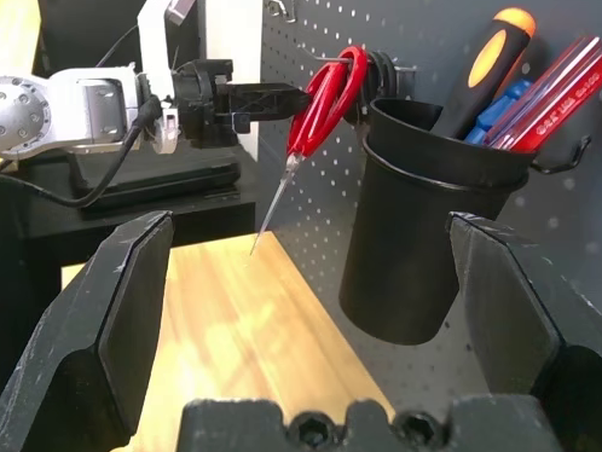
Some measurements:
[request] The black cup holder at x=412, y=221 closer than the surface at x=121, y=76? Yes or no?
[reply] yes
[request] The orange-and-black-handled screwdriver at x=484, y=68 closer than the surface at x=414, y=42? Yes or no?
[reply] yes
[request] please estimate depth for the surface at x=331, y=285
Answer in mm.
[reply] About 548 mm from the camera.
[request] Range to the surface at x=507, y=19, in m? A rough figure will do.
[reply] The depth is 0.24 m.
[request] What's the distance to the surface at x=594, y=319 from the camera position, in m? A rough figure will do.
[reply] Close to 0.08 m.
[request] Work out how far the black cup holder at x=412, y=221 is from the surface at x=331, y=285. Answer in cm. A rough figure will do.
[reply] approx 33 cm
